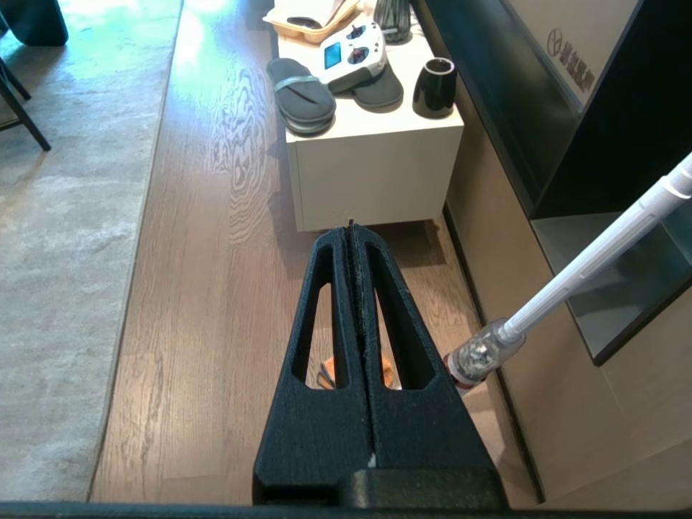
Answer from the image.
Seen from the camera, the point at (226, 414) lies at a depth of 102.9 cm.
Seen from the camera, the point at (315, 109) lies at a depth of 98.2 cm.
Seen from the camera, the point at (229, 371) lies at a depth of 109.0 cm.
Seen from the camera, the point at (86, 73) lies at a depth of 183.6 cm.
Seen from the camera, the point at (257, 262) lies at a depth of 128.2 cm.
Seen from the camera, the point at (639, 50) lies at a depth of 64.7 cm.
